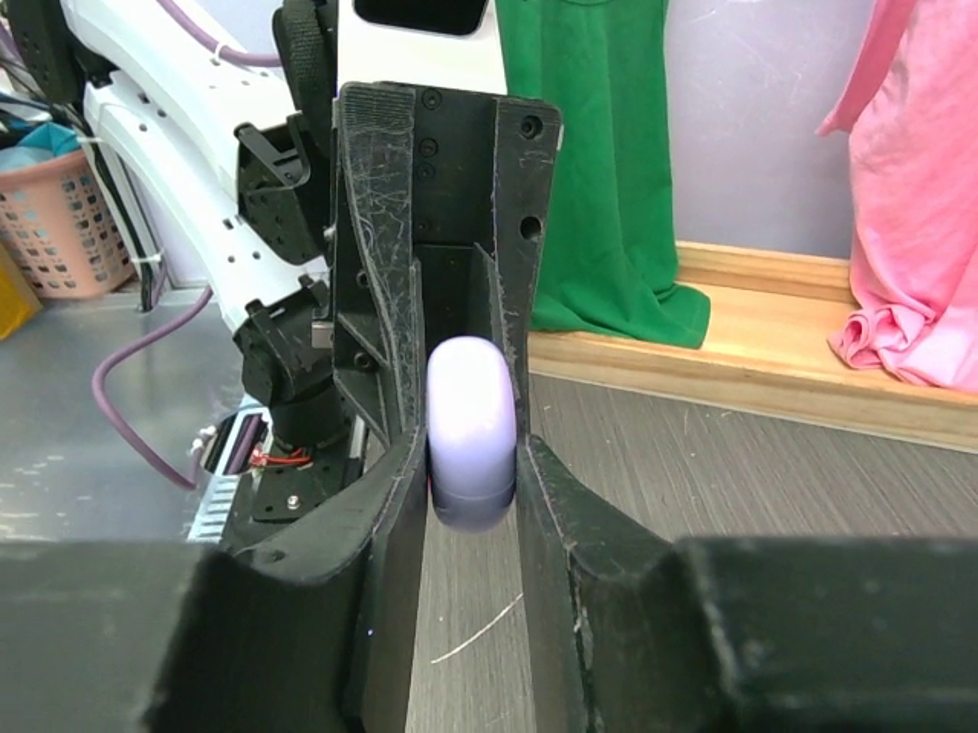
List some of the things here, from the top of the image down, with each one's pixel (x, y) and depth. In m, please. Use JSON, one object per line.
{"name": "pink cloth", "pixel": [908, 109], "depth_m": 0.537}
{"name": "teal cloth", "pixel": [58, 139], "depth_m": 0.681}
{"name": "pink plastic basket", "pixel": [57, 225], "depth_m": 0.696}
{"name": "green cloth", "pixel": [608, 264], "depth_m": 0.618}
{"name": "wooden tray", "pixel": [766, 350], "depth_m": 0.622}

